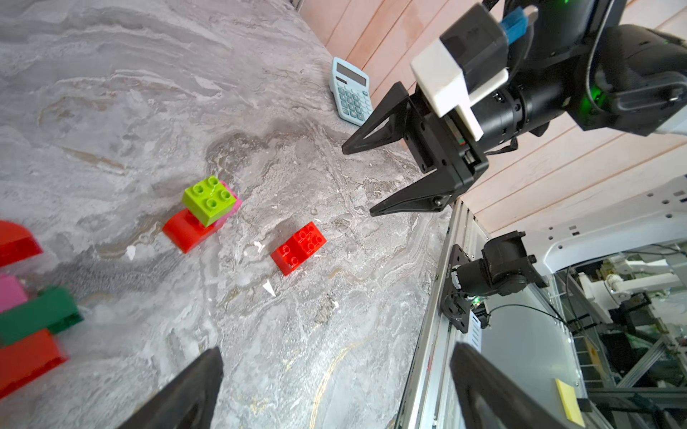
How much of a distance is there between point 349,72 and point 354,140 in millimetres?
419

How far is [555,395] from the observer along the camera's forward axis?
0.549 metres

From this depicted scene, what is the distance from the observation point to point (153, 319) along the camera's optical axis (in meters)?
0.205

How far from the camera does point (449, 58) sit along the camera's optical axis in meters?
0.141

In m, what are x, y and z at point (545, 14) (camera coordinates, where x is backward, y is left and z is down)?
(-0.172, -0.149, -0.138)

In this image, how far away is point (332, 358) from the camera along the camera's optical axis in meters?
0.282

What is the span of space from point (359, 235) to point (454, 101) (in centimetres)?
26.8

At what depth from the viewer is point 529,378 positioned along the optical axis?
0.518m

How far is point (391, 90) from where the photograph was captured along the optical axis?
0.733ft

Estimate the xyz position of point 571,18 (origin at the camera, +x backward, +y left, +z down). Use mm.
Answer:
(-167, -163, -131)

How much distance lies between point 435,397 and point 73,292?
42.5 centimetres

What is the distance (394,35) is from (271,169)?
0.513m

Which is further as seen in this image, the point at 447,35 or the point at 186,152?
the point at 186,152

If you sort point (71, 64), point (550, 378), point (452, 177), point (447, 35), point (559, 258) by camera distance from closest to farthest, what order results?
point (447, 35)
point (452, 177)
point (71, 64)
point (559, 258)
point (550, 378)

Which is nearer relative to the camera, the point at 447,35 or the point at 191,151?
the point at 447,35

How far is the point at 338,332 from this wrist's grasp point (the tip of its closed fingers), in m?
0.221

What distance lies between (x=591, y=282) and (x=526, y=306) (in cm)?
71.4

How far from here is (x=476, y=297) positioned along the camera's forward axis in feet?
1.762

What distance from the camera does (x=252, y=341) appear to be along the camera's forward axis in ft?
0.787

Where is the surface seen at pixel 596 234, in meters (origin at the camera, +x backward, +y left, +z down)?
(-0.351, -0.379, 0.020)

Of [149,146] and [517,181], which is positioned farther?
[517,181]

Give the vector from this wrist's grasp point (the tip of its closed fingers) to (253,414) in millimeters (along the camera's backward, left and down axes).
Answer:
(-120, 75, 113)

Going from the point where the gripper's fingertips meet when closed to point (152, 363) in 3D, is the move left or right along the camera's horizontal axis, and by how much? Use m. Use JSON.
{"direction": "left", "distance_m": 0.148}

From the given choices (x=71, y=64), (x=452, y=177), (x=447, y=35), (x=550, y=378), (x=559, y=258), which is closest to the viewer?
(x=447, y=35)

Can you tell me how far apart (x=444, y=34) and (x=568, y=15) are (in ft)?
0.344

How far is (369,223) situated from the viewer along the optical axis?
0.429m

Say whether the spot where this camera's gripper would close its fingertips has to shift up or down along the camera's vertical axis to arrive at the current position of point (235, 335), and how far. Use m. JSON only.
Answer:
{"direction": "down", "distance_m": 0.055}
